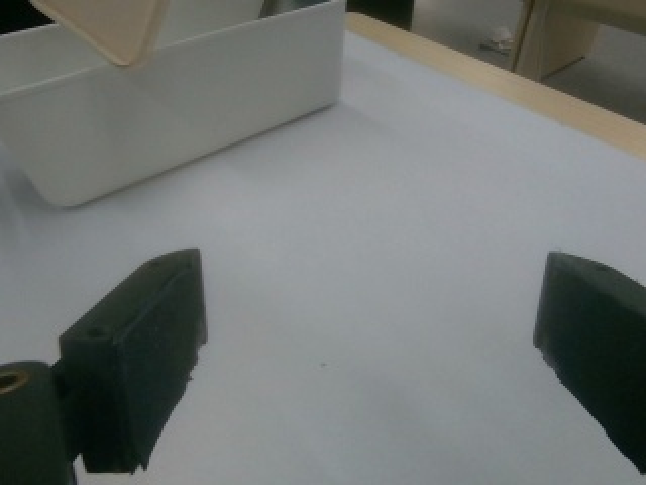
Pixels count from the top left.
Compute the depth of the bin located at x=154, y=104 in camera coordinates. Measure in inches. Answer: approximately 12.0 inches
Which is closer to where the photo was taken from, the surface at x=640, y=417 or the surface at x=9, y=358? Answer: the surface at x=640, y=417
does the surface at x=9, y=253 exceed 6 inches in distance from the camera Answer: yes
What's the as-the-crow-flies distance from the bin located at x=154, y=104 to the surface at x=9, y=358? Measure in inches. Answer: approximately 7.1 inches
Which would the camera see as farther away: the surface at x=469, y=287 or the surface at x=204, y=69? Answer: the surface at x=204, y=69
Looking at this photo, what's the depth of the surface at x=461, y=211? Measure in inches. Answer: approximately 12.0 inches
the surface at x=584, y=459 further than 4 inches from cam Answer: yes
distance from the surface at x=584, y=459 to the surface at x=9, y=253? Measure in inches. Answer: approximately 13.7 inches
